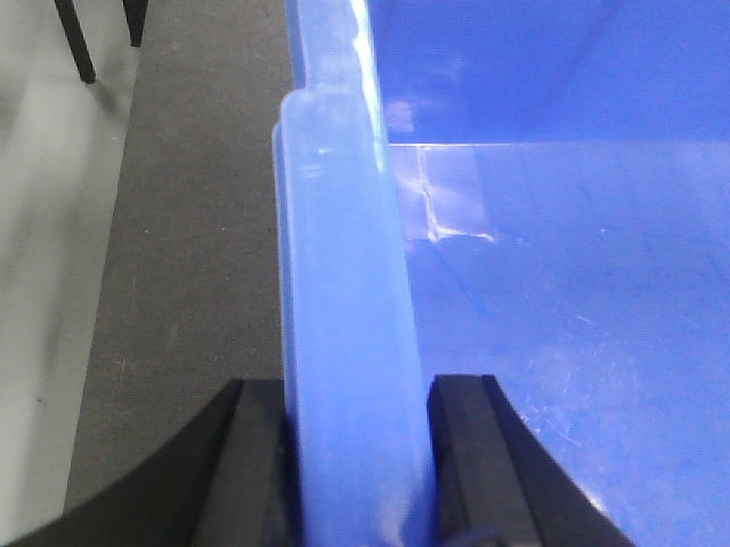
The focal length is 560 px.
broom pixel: not in view
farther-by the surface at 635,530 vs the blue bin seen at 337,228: 166mm
